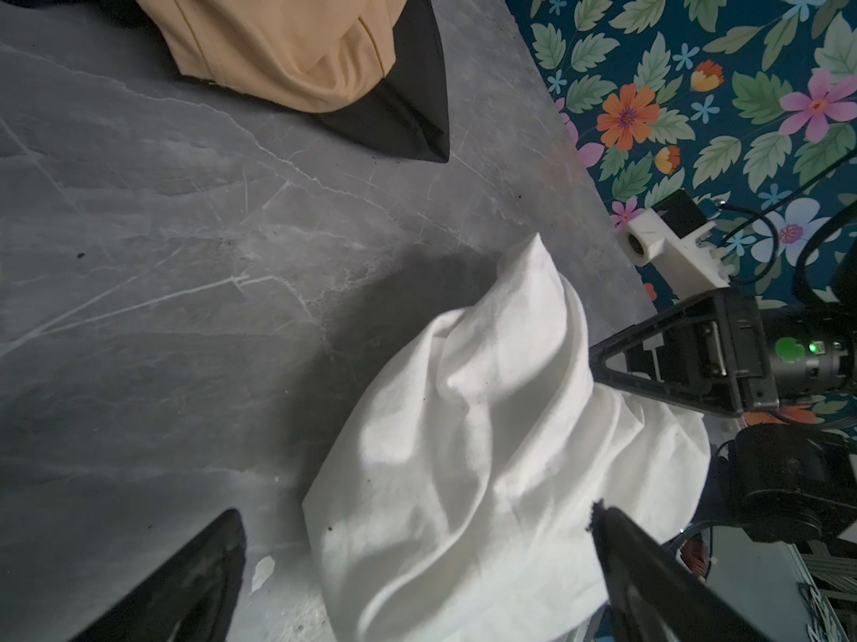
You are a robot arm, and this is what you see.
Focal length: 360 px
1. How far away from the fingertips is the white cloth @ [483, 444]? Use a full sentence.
Measured at the fingertips, my distance to the white cloth @ [483, 444] is 7.0 cm.
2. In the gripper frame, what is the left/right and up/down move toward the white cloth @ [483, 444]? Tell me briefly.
Shift 2.7 cm to the right and 2.9 cm down.
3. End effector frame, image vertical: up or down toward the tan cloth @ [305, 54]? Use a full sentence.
Seen from the hand camera, aiming at the tan cloth @ [305, 54] calls for a shift up.
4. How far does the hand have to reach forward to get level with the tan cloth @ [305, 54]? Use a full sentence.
Along where the gripper points, the separation between its tips and the tan cloth @ [305, 54] is 16.9 cm.
